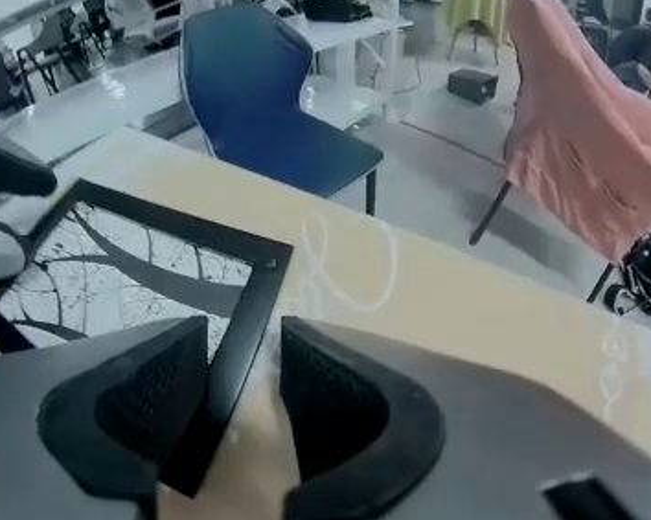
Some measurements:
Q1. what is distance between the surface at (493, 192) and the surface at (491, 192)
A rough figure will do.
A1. 0.01 m

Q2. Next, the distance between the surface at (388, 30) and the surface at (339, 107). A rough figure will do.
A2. 0.46 m

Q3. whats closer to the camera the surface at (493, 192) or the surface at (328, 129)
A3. the surface at (328, 129)

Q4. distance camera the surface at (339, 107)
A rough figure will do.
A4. 1.32 m

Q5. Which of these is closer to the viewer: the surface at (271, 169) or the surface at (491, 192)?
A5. the surface at (271, 169)

